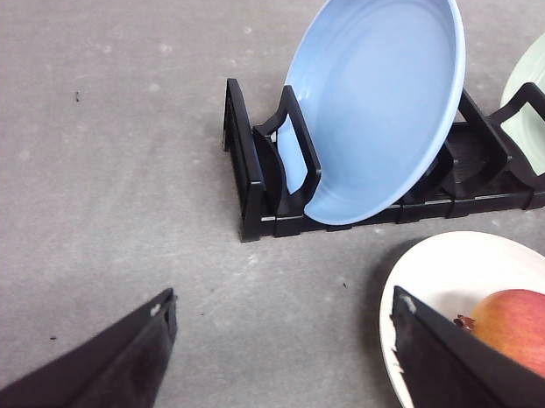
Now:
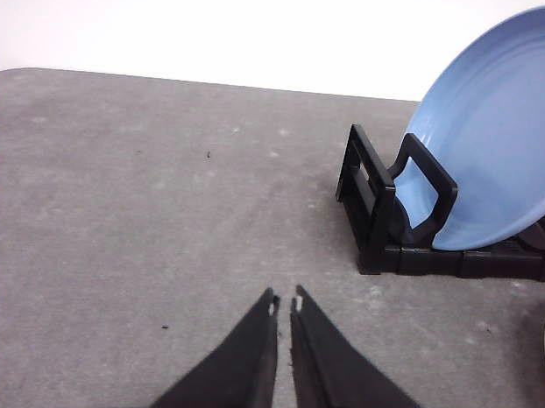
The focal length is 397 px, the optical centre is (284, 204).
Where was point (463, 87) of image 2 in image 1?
[343, 28]
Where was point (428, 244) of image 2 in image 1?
[300, 212]
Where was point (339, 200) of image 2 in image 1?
[225, 150]
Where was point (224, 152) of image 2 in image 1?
[96, 91]
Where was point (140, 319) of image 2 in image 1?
[28, 333]
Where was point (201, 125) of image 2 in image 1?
[64, 47]
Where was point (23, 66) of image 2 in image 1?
out of view
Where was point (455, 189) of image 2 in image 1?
[318, 171]
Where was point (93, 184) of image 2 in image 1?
out of view
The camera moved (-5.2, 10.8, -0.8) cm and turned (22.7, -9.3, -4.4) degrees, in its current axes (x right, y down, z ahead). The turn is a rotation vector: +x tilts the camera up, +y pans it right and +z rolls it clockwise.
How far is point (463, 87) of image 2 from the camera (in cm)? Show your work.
In image 1: (343, 28)
Lens distortion: small
Corrected for the turn = (343, 28) rotated by (-22.7, 9.3, 4.4) degrees = (411, 200)
Disparity in y = 200 - 87 = 113 px
Pixels from centre = 200 - 204 = -4 px
Depth = (focal length * move down - pixels from centre * move ahead) / disparity = (397 * 10.8 - (-4) * (-0.8)) / 113 = (4287.6 - 3.2) / 113 = 4284.4 / 113 = 37.9 cm
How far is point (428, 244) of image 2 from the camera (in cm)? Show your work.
In image 1: (300, 212)
Lens distortion: small
Corrected for the turn = (300, 212) rotated by (-22.7, 9.3, 4.4) degrees = (364, 386)
Disparity in y = 386 - 244 = 142 px
Pixels from centre = 386 - 204 = 182 px
Depth = (focal length * move down - pixels from centre * move ahead) / disparity = (397 * 10.8 - 182 * (-0.8)) / 142 = (4287.6 - (-145.6)) / 142 = 4433.2 / 142 = 31.2 cm
